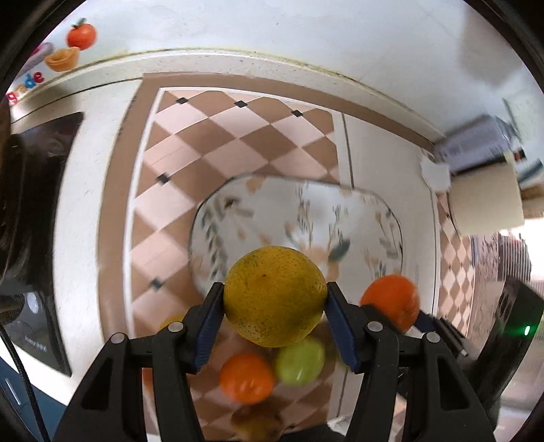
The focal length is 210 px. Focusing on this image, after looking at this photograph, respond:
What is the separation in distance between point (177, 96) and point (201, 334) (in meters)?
0.297

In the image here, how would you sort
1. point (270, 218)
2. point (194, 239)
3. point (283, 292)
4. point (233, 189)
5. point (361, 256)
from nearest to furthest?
point (283, 292)
point (194, 239)
point (233, 189)
point (270, 218)
point (361, 256)

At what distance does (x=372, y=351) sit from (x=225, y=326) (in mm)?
191

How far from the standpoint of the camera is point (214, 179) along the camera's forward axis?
0.230m

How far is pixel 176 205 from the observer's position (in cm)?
21.5

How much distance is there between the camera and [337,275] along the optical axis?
0.250 metres

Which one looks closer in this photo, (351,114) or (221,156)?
(221,156)

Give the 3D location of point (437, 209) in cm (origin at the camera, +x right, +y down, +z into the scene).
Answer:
(35.5, -4.6, 34.7)

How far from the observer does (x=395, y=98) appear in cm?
28.1

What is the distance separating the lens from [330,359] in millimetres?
244

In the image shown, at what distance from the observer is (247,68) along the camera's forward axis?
237 mm

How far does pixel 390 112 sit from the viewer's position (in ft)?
1.029

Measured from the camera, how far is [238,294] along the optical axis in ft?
0.308

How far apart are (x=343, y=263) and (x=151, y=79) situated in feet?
1.283

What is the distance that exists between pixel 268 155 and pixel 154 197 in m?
0.148

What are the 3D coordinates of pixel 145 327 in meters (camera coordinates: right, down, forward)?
(-0.149, 0.111, 0.188)

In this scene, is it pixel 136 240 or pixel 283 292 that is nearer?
pixel 283 292
